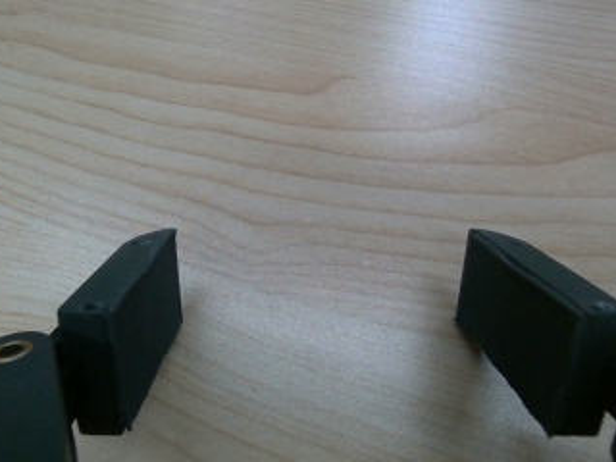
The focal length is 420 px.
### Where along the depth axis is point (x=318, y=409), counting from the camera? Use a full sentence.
The distance between the lens and point (x=318, y=409) is 9 centimeters.

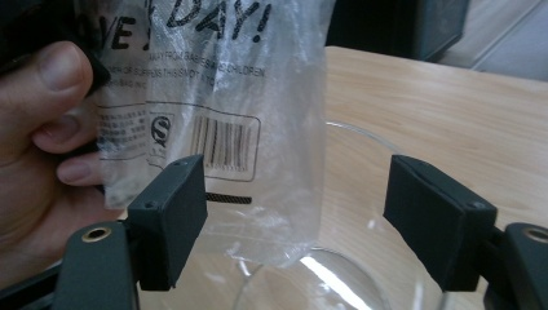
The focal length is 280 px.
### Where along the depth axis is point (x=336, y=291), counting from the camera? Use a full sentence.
The distance between the lens and point (x=336, y=291) is 26 centimeters.

